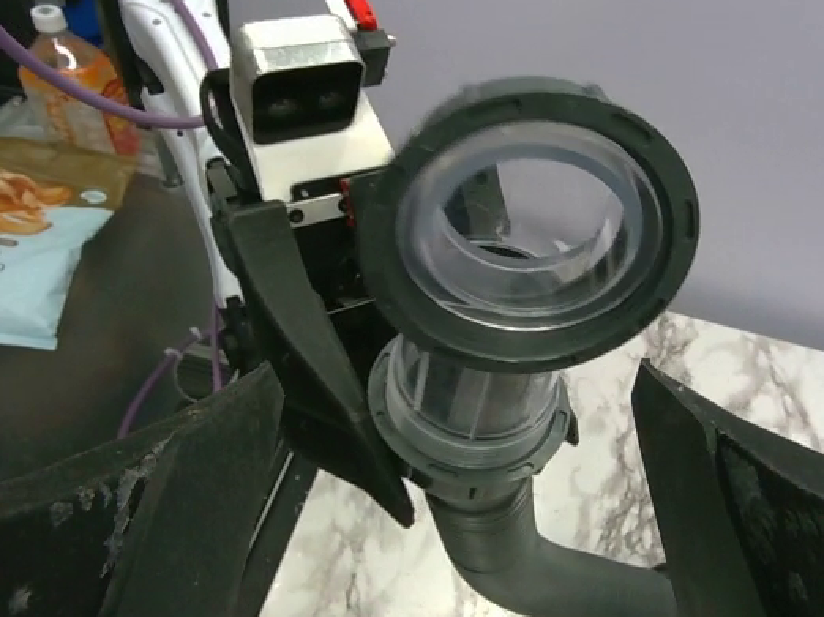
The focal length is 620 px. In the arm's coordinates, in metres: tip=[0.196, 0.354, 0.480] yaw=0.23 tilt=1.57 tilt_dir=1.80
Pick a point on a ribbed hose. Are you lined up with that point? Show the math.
Ribbed hose: pixel (537, 578)
Where the gripper would land if lowered vertically: (455, 386)
Gap right in the picture ≈ 0.056 m
Gap up in the picture ≈ 0.001 m
Picture right, in the arm's axes = (cos(yaw), sin(yaw)) = (cos(0.23), sin(0.23)) = (0.974, 0.228)
Picture up, in the arm's axes = (-sin(yaw), cos(yaw)) = (-0.228, 0.974)
Move = gap right * picture right + gap up * picture up = 0.056 * (0.974, 0.228) + 0.001 * (-0.228, 0.974) = (0.054, 0.014) m
Goal = tip + move = (0.196, 0.354) + (0.054, 0.014) = (0.250, 0.368) m
Length of the move = sqrt(0.054^2 + 0.014^2) = 0.056 m
Lined up (within 0.02 m)? 0.056 >= 0.02, so no
